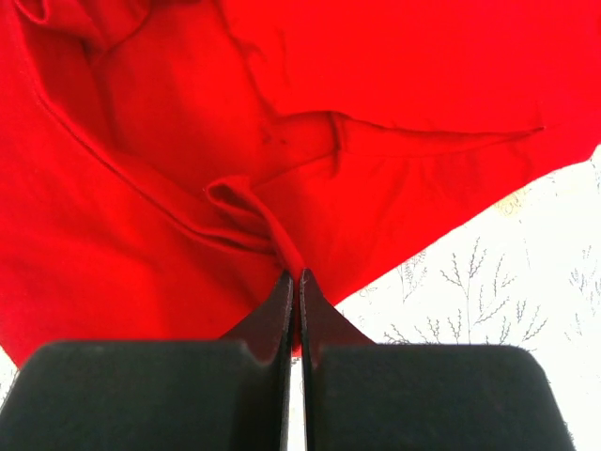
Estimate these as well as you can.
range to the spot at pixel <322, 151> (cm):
19.4
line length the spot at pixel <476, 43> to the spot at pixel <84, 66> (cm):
20.0
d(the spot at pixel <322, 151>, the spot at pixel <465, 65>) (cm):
8.9
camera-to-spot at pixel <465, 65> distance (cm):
19.4
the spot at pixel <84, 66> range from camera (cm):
17.6
